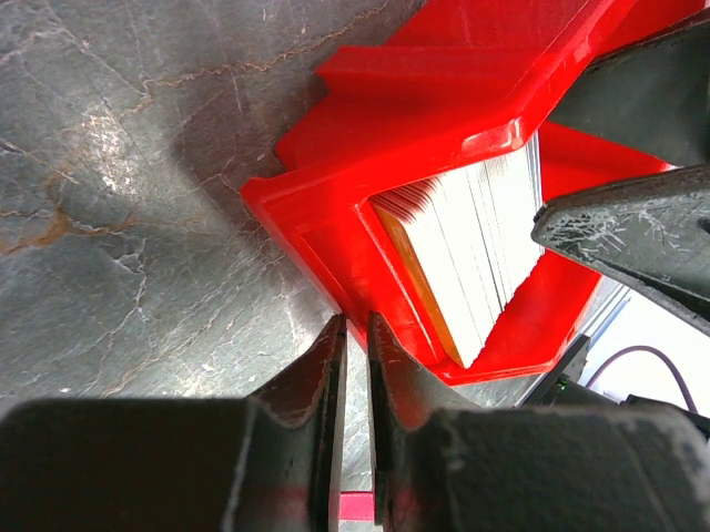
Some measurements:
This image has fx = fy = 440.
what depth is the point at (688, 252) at About 10.4 cm.
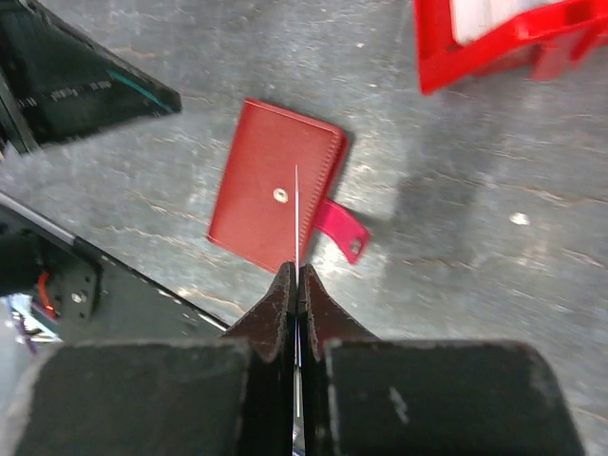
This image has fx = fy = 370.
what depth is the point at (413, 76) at About 21.3 cm.
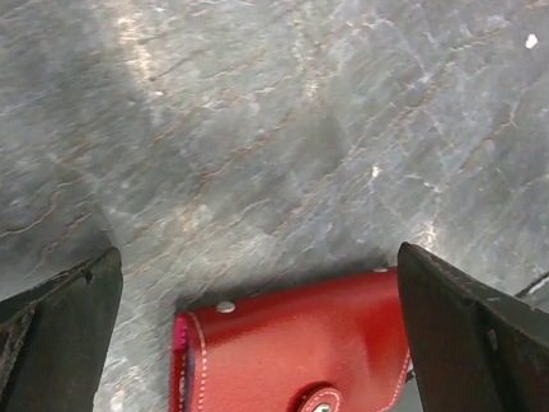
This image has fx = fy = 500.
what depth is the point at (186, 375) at About 17.3 cm.
